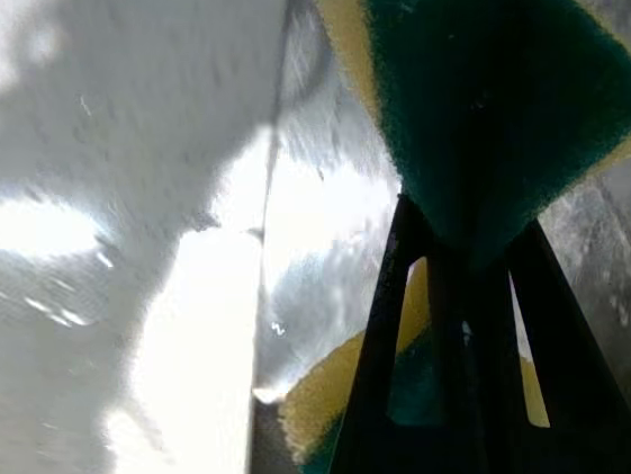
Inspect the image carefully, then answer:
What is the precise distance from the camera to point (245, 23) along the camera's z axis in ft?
0.984

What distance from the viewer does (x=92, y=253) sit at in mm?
304

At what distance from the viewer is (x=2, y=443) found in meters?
0.308

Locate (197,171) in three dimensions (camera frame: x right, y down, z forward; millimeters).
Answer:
(-48, -27, 311)

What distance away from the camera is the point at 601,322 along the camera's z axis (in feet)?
2.101

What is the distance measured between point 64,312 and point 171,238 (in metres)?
0.051

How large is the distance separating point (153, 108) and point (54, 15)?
0.048 metres

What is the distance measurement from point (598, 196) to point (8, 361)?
504 millimetres

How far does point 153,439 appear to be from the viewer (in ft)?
1.077

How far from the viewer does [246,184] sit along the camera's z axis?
32.2 cm

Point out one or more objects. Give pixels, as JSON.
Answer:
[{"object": "green-yellow sponge", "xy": [492, 99]}]

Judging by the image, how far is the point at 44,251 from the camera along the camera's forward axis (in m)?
0.297

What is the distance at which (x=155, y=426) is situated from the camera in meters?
0.327

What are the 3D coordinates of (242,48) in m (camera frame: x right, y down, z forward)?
(-0.029, -0.076, 0.303)

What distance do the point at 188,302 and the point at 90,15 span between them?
0.121 metres
